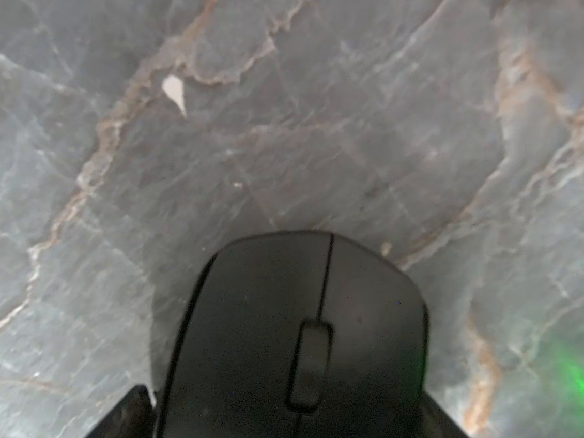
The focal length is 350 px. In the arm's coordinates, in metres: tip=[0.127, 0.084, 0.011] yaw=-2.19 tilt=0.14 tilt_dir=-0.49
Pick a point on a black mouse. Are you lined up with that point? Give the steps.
Black mouse: pixel (289, 351)
Where the gripper would land: (285, 403)
Error right in the image ≈ 0.000 m
Error up in the image ≈ 0.027 m
Image right, in the arm's axes = (cos(yaw), sin(yaw)) = (cos(-2.19), sin(-2.19)) = (-0.580, -0.814)
Image up, in the arm's axes = (-sin(yaw), cos(yaw)) = (0.814, -0.580)
Move = error right × image right + error up × image up = 0.000 × (-0.580, -0.814) + 0.027 × (0.814, -0.580) = (0.022, -0.016) m
Goal = tip + move = (0.127, 0.084) + (0.022, -0.016) = (0.149, 0.068) m
Length of the move = √(0.022² + (-0.016)²) = 0.027 m
Lined up (within 0.02 m)? 0.027 ≥ 0.02, so no
